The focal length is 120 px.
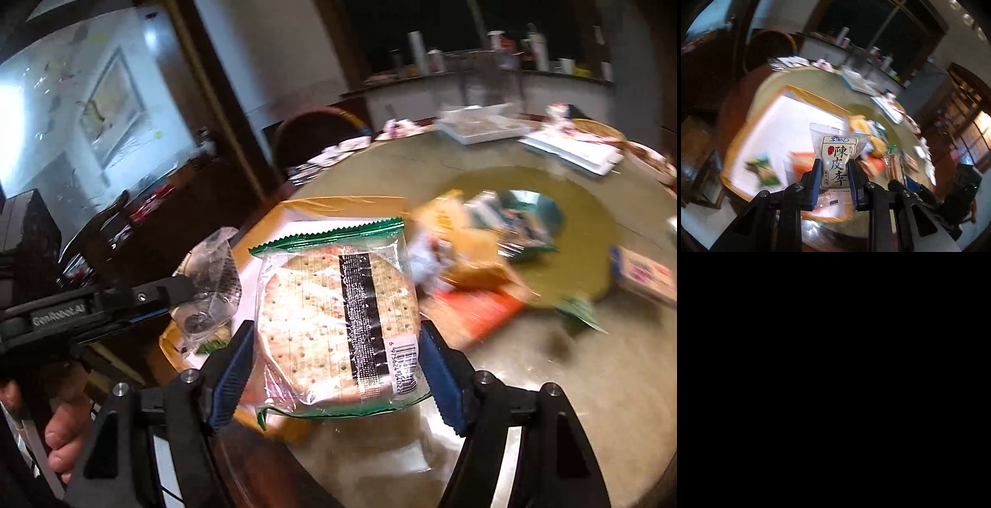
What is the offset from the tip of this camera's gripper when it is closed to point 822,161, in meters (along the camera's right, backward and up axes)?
(-0.011, 0.017, 0.006)

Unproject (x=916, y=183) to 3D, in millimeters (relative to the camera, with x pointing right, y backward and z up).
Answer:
(155, -169, -100)

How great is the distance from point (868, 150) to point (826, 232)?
23.4cm

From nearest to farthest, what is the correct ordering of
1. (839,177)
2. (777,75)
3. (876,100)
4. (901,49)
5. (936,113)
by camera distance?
(839,177) → (777,75) → (876,100) → (901,49) → (936,113)

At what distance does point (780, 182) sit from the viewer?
0.189 metres

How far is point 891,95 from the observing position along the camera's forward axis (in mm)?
707

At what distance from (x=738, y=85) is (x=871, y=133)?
52.4 centimetres

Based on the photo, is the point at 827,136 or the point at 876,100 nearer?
the point at 827,136

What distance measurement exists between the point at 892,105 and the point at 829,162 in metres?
0.778

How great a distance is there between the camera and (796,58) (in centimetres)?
68.0

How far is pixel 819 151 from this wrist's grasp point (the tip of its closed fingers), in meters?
0.024

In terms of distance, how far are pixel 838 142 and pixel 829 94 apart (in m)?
0.451

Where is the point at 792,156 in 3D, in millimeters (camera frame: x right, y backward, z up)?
(-89, -236, -53)

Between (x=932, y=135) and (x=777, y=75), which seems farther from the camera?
(x=932, y=135)

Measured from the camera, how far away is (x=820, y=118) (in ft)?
1.174

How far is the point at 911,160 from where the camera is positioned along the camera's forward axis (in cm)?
44.2

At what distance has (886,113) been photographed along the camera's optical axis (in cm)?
70.4

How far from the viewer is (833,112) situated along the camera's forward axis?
382mm

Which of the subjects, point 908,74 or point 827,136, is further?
point 908,74

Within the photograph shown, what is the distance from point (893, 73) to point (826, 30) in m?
1.211

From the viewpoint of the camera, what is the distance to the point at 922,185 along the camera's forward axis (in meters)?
0.161

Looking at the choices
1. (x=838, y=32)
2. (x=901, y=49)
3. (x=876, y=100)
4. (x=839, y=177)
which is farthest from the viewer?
(x=901, y=49)

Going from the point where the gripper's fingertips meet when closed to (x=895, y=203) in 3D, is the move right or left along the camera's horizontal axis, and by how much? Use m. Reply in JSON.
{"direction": "right", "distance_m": 0.041}

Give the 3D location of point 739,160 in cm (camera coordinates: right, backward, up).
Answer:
(-17.8, -16.6, -5.5)

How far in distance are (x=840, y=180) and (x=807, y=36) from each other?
65.00 inches

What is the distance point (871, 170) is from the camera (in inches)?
11.16

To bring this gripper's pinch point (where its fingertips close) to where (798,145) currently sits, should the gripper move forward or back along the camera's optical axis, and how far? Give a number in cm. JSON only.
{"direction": "forward", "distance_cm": 13.0}
